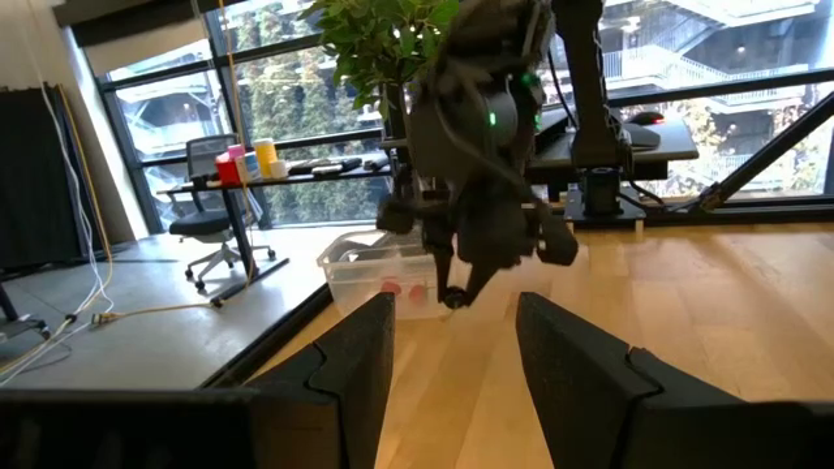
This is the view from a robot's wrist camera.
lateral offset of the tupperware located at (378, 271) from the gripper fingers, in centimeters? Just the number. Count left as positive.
5.6
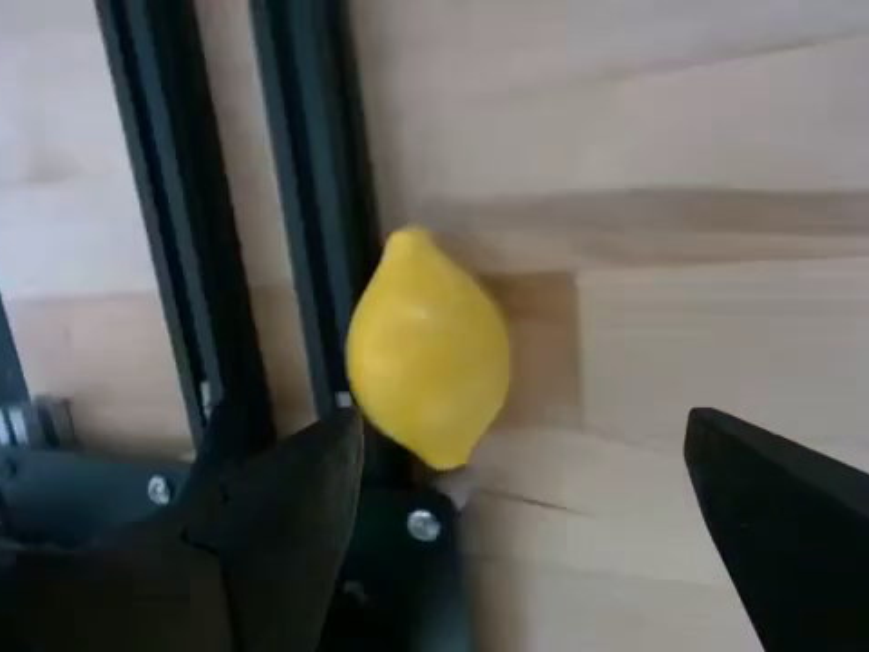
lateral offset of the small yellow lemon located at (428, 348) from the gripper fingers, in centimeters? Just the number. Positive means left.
1.8
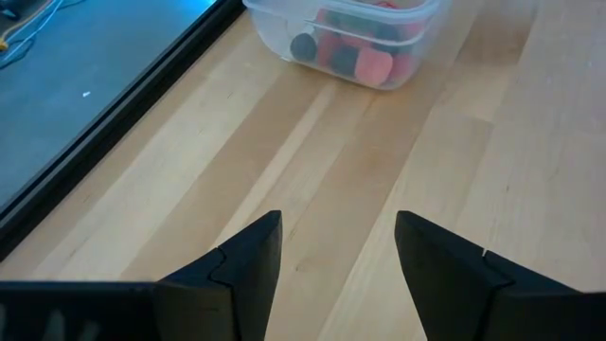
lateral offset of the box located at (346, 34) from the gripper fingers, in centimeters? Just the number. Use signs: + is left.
-1.9
